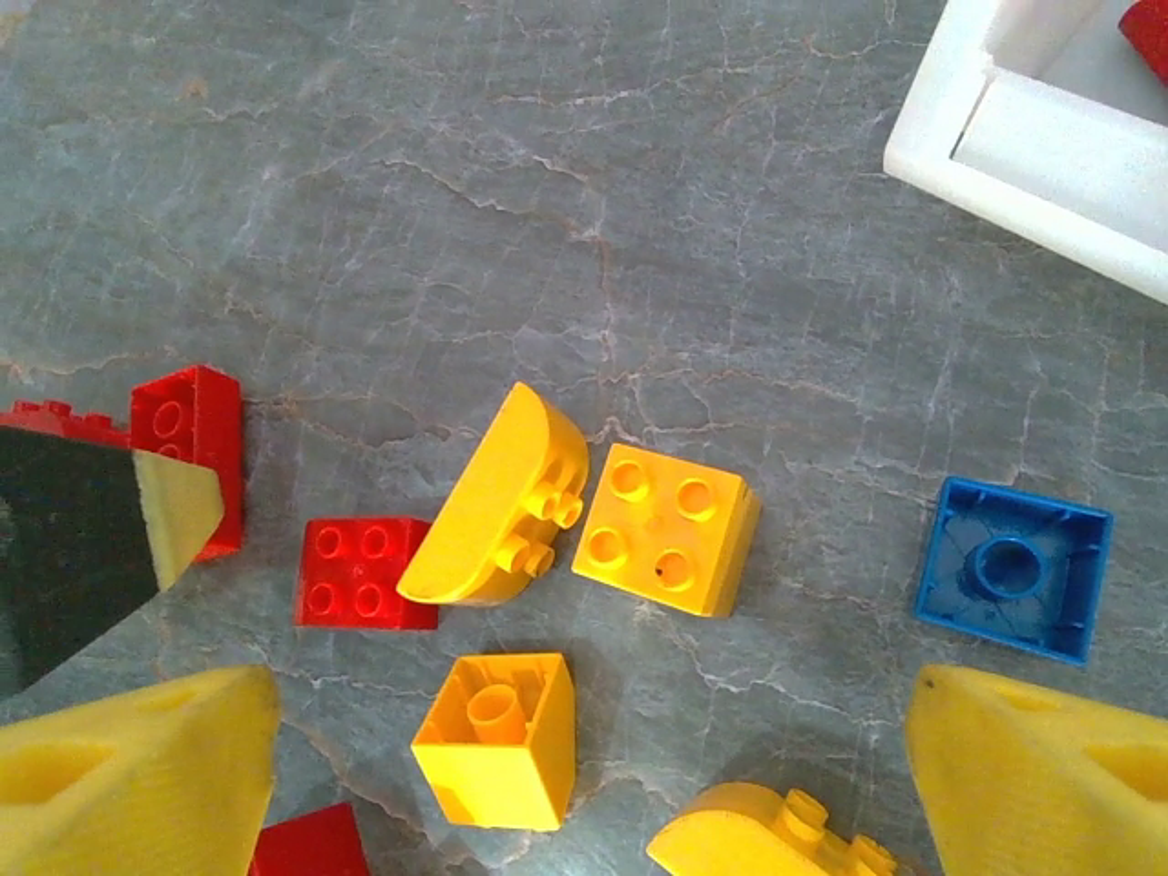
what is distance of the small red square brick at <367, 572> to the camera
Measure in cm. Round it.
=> 20 centimeters.
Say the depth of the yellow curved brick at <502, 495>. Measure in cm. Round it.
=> 18 centimeters.
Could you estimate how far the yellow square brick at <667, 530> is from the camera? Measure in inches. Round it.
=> 6 inches.
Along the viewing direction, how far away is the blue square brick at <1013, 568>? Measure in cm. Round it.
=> 15 centimeters.
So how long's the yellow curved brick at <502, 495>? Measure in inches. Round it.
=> 2 inches.
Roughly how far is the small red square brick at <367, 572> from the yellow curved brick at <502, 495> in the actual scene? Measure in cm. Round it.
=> 5 centimeters.
